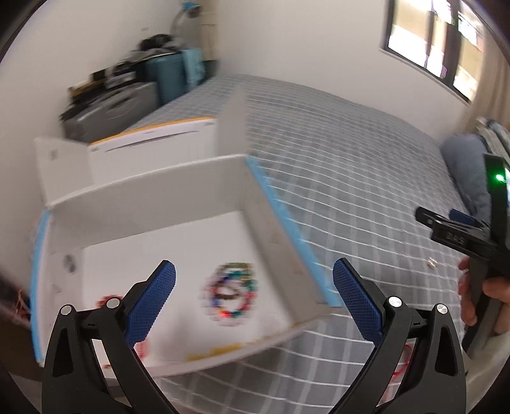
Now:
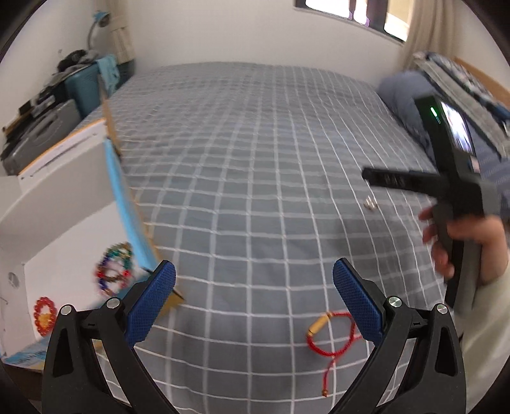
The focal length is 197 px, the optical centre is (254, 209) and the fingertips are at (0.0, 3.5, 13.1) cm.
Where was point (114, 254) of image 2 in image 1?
[234, 273]
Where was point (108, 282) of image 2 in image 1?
[224, 300]
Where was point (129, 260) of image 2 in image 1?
[253, 282]
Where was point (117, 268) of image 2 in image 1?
[237, 288]
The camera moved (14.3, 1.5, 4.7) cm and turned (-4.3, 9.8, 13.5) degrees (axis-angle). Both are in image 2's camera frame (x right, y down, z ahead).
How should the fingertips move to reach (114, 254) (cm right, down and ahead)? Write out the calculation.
Match in image 1: (234, 273)
Lens distortion: too large to triangulate
Estimated depth ≈ 22.1 cm
Right of the camera ≈ -19.7 cm
Down from the camera ≈ 6.3 cm
From the fingertips = (right, down, depth) − fingertips = (-19.7, 6.3, 22.1) − (0.0, 3.5, 13.1) = (-19.7, 2.8, 9.0) cm
If I closed now, would that point be between the fingertips? no
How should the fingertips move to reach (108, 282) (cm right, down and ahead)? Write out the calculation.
Match in image 1: (224, 300)
Lens distortion: too large to triangulate
Estimated depth ≈ 20.2 cm
Right of the camera ≈ -20.1 cm
Down from the camera ≈ 10.1 cm
From the fingertips = (right, down, depth) − fingertips = (-20.1, 10.1, 20.2) − (0.0, 3.5, 13.1) = (-20.1, 6.6, 7.1) cm
If I closed now, would that point be between the fingertips? no
